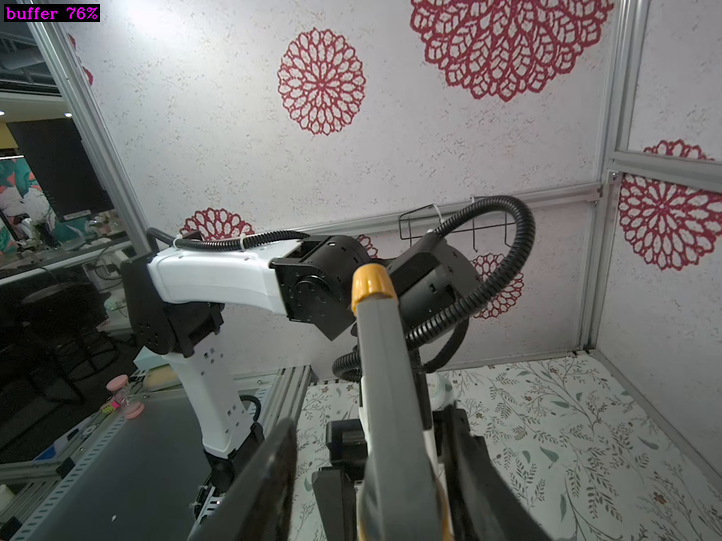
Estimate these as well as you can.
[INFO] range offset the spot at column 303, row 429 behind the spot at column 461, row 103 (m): 0.099
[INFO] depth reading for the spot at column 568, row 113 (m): 0.579
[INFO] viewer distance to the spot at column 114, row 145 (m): 0.662
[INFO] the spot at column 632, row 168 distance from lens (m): 0.525
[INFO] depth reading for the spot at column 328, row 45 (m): 0.563
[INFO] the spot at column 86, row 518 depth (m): 0.605
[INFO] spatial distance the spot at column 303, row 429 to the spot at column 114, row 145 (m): 0.706
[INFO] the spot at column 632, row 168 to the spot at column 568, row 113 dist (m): 0.152
